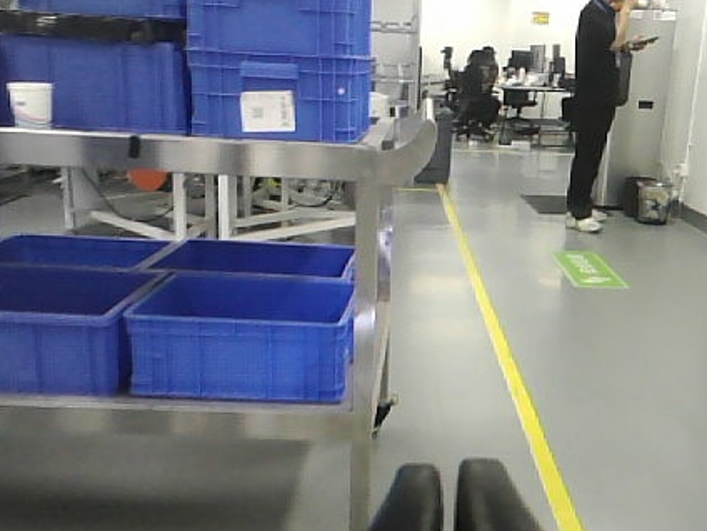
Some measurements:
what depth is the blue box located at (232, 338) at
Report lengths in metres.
approximately 1.52 m
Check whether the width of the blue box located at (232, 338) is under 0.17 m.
no
